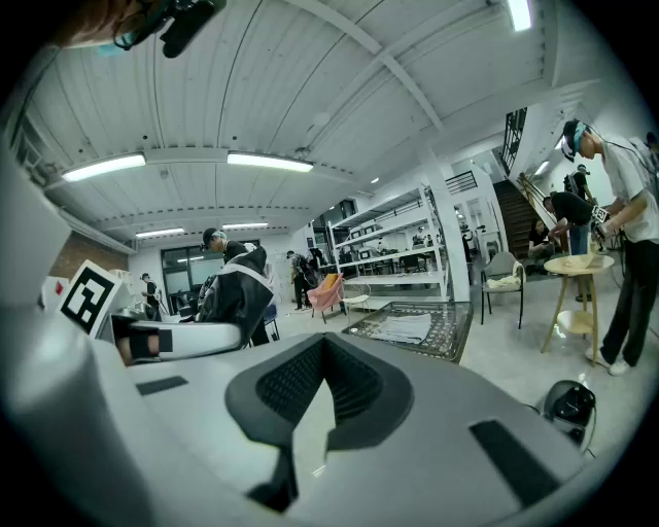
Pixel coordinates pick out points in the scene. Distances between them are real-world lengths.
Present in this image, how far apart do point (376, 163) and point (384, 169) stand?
0.703 ft

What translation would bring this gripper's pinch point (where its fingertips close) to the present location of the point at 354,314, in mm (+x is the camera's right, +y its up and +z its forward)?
(530, -1052, 2877)

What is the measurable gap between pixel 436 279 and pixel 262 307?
2.19m

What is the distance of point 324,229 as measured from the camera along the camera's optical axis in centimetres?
700.7

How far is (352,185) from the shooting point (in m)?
3.26

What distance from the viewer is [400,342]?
2.047 feet

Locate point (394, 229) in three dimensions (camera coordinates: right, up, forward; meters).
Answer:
(1.001, 0.457, 2.220)

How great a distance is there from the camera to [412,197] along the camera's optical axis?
2205mm

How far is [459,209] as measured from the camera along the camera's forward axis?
217.48 inches

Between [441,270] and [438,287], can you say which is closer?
[441,270]

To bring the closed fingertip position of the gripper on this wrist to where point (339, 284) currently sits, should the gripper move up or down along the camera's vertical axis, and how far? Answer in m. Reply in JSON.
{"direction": "down", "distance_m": 0.440}

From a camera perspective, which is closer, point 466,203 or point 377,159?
point 377,159

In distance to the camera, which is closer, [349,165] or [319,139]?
[319,139]

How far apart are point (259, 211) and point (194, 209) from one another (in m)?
1.62

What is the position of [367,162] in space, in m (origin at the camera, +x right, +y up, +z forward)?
(0.762, 1.923, 2.740)

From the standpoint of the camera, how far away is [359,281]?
2.90m

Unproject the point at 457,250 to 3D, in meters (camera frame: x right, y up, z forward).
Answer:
(1.859, 0.124, 1.862)

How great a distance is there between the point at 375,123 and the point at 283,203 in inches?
110.96

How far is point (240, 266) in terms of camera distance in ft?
0.57

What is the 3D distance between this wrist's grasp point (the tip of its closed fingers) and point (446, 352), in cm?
64.8

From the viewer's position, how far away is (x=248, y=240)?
17.137 feet

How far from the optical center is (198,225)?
3691 millimetres

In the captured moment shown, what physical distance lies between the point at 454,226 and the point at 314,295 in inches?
106.39

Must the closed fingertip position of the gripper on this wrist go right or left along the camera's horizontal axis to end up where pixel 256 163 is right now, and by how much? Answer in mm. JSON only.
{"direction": "left", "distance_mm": 905}

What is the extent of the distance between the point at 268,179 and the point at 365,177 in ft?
6.37

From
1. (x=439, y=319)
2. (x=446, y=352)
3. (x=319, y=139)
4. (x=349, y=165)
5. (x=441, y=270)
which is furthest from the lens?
(x=349, y=165)

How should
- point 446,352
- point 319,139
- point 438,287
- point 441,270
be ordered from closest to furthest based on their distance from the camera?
point 446,352 → point 441,270 → point 319,139 → point 438,287
